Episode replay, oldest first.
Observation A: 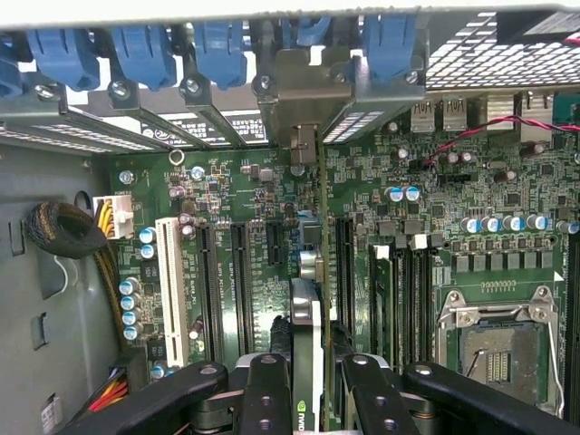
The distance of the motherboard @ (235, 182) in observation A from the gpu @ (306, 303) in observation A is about 4.1 inches.
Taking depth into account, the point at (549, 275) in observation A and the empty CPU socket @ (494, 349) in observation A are 2.3 inches apart.
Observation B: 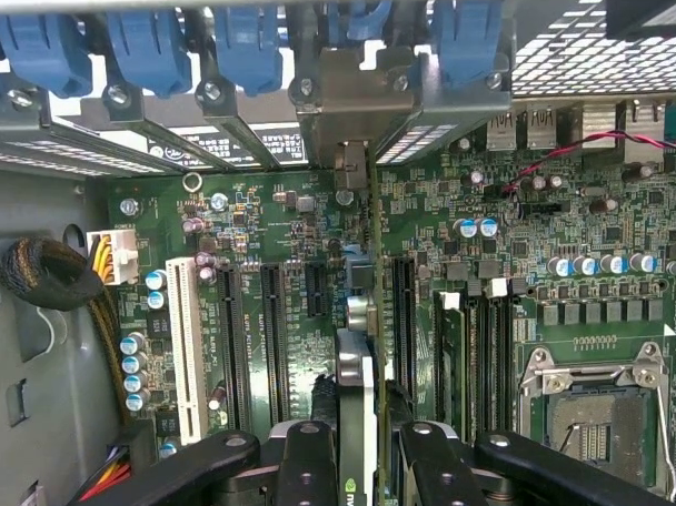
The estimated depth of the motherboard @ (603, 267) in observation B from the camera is 8.3 inches.
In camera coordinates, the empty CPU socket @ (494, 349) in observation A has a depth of 8.7 inches.
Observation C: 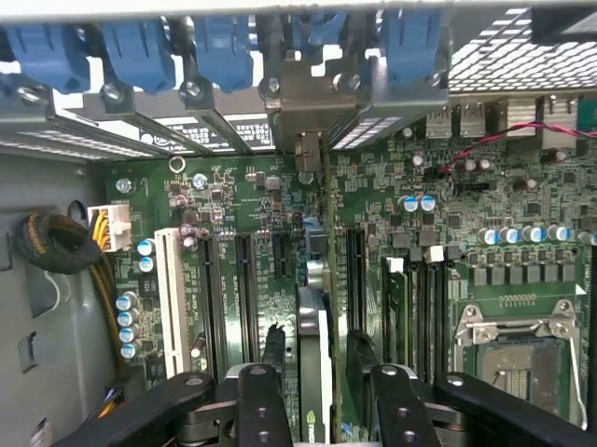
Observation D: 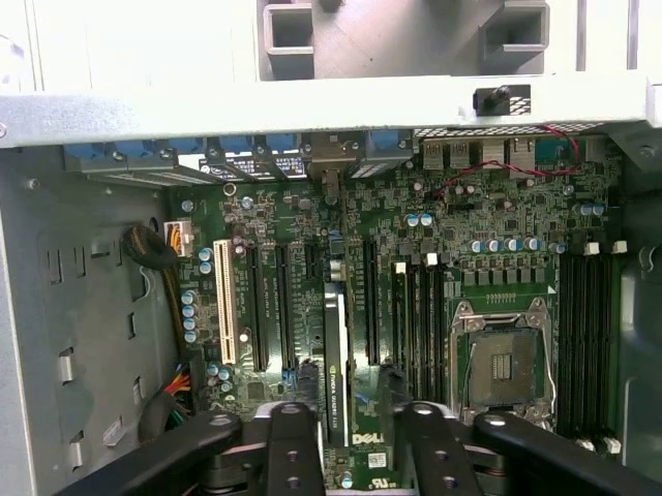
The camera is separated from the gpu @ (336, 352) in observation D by 8.8 inches.
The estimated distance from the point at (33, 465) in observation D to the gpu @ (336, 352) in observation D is 5.4 inches.
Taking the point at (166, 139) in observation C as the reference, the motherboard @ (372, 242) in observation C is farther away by 2.5 inches.
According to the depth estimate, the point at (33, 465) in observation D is 5.9 inches from the camera.
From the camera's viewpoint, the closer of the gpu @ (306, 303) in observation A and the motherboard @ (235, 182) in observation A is the gpu.
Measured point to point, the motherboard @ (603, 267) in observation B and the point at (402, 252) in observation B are 3.8 inches apart.
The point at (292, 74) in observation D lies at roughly 11.4 inches from the camera.
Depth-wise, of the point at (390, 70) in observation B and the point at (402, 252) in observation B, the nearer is the point at (390, 70) in observation B.
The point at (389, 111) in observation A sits 4.6 inches from the camera.
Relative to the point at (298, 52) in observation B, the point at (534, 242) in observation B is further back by 4.6 inches.
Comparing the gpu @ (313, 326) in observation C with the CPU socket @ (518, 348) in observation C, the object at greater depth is the CPU socket.
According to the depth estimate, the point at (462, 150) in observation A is 8.1 inches from the camera.
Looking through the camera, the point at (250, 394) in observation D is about 11.7 inches away.
